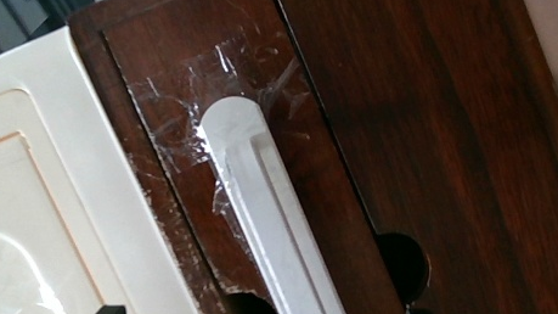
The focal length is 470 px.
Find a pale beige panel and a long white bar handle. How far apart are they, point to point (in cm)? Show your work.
Pale beige panel: pixel (3, 242), depth ≈ 22.5 cm
Long white bar handle: pixel (276, 242), depth ≈ 20.5 cm
Gap across the image ≈ 13.2 cm
Depth gap = 22.5 − 20.5 = 2.0 cm
Straight-line distance = √(gap across the image² + depth gap²) = √(13.2² + 2.0²) = 13.4 cm
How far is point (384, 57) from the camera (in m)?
0.232
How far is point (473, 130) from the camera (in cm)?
23.9
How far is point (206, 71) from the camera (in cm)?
22.5
